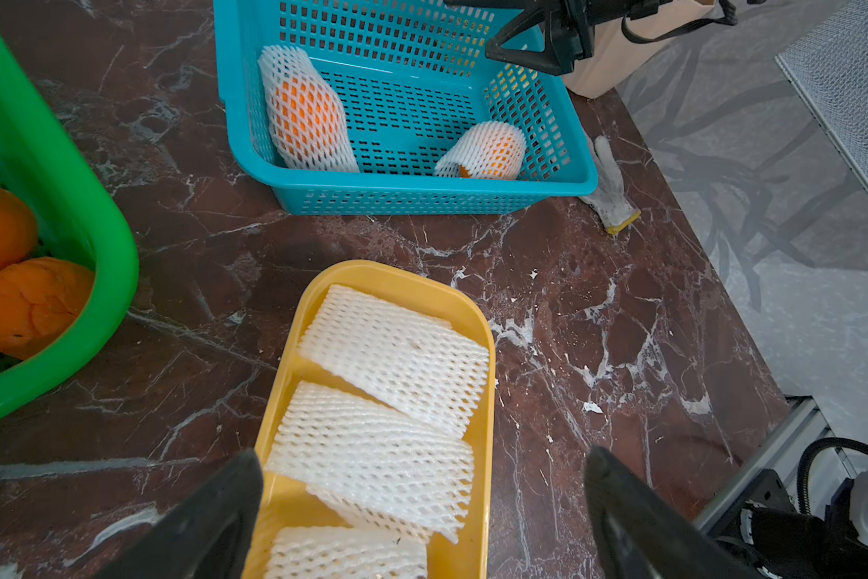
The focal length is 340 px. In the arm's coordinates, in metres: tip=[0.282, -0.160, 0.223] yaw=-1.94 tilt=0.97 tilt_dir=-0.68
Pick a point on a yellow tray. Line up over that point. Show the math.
Yellow tray: at (289, 508)
Spot straight below the gripper: (329, 453)
Offset right in the image ≈ -0.015 m
Offset up in the image ≈ -0.035 m
Image right, in the arm's axes = (cos(yaw), sin(yaw)) = (cos(-1.94), sin(-1.94)) = (-0.361, -0.933)
Image up, in the arm's axes = (-sin(yaw), cos(yaw)) = (0.933, -0.361)
Move = offset right × image right + offset up × image up = -0.015 × (-0.361, -0.933) + (-0.035) × (0.933, -0.361) = (-0.027, 0.027) m
Target = tip + move = (0.282, -0.160) + (-0.027, 0.027) = (0.255, -0.133) m
Length of the move = √((-0.027)² + 0.027²) = 0.038 m
Lined up to begin with (within 0.02 m)? 0.038 ≥ 0.02, so no
